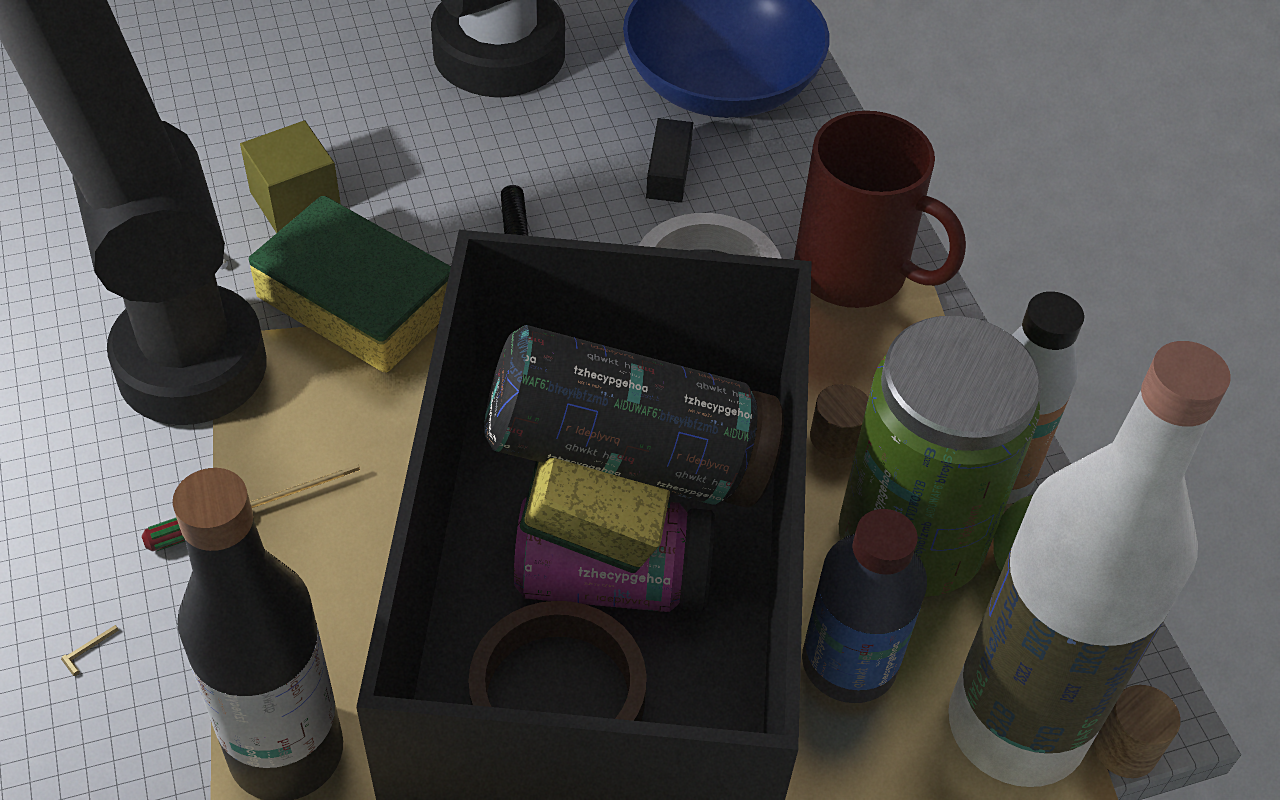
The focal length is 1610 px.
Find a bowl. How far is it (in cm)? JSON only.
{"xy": [726, 52], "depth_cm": 119.5}
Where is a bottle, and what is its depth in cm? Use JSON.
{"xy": [865, 609], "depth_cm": 80.0}
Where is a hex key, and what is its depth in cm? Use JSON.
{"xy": [84, 648], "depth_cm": 87.1}
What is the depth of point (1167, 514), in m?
0.678
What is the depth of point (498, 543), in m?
0.921
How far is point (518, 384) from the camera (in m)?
0.810
